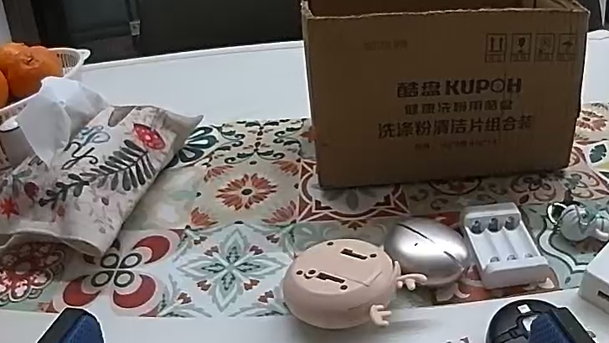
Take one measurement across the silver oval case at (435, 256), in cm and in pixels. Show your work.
Physical span ≈ 5.8 cm
Edges: (387, 232), (465, 271)
Span in the image = sqrt((465 - 387)^2 + (271 - 232)^2) = 87 px
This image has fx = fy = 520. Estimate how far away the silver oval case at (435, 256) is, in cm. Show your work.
Distance from the camera = focal length * physical span / span in the image = 520 * 5.8 / 87 = 34.7 cm
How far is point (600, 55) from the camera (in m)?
0.69
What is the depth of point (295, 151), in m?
0.50
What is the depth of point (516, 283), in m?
0.32
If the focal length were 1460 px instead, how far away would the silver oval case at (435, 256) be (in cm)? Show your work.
Distance from the camera = focal length * physical span / span in the image = 1460 * 5.8 / 87 = 97.3 cm
